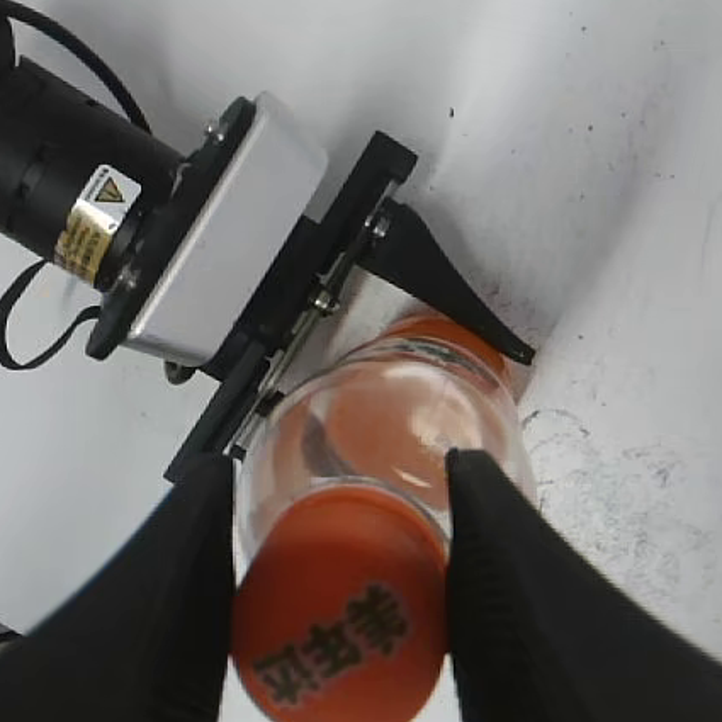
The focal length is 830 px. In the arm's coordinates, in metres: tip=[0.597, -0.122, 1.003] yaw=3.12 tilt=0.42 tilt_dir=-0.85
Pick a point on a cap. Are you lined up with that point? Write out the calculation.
Cap: at (340, 617)
Spot straight below the gripper: (344, 522)
Offset right in the image ≈ 0.003 m
Offset up in the image ≈ -0.007 m
Image right, in the arm's axes = (cos(yaw), sin(yaw)) = (cos(3.12), sin(3.12)) = (-1.000, 0.022)
Image up, in the arm's axes = (-sin(yaw), cos(yaw)) = (-0.022, -1.000)
Move = offset right × image right + offset up × image up = 0.003 × (-1.000, 0.022) + (-0.007) × (-0.022, -1.000) = (-0.003, 0.007) m
Target = tip + move = (0.597, -0.122) + (-0.003, 0.007) = (0.594, -0.115) m
Distance to move = √((-0.003)² + 0.007²) = 0.008 m
Lined up (within 0.02 m)? 0.008 < 0.02, so yes
